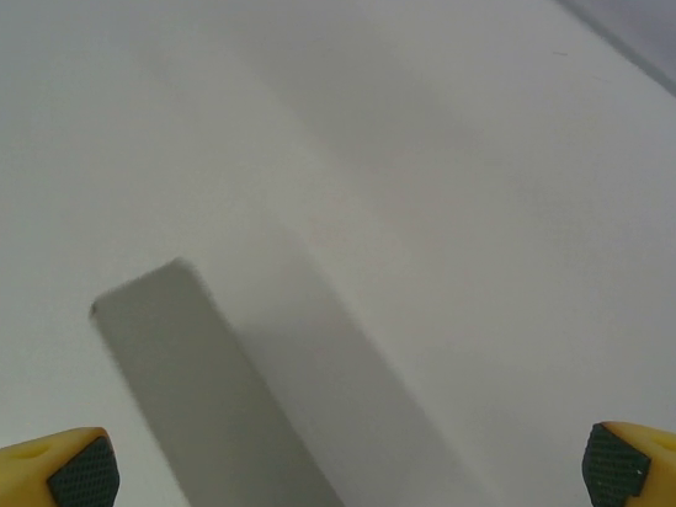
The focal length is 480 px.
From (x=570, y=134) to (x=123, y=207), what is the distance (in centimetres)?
35.1

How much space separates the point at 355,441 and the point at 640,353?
0.19 m

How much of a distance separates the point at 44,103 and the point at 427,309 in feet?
1.10

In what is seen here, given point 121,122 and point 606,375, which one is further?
point 121,122

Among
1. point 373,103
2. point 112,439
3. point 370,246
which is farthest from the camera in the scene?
point 373,103

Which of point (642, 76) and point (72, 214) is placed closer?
point (72, 214)

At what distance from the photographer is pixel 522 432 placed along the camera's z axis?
27.6 centimetres

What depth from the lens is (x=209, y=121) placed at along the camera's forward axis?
383mm

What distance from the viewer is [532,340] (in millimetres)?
304

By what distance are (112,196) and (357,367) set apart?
0.694ft

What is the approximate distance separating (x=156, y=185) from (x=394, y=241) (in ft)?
0.58

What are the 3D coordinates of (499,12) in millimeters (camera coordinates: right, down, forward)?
(156, -232, 463)

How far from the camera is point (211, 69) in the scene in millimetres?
411

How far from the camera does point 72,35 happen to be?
424mm

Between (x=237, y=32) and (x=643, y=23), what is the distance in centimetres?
37.1

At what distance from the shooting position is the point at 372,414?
0.914 ft

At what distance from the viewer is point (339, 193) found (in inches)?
13.93

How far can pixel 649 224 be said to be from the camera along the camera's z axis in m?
0.35

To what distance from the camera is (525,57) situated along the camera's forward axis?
0.43 m

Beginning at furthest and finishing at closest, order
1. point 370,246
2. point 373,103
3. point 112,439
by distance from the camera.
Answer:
1. point 373,103
2. point 370,246
3. point 112,439

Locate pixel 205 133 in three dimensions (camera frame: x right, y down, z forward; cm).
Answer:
(-10.3, -9.3, 37.7)

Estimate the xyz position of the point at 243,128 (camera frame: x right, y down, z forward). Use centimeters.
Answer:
(-7.4, -9.8, 38.1)

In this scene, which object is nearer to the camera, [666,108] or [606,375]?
[606,375]
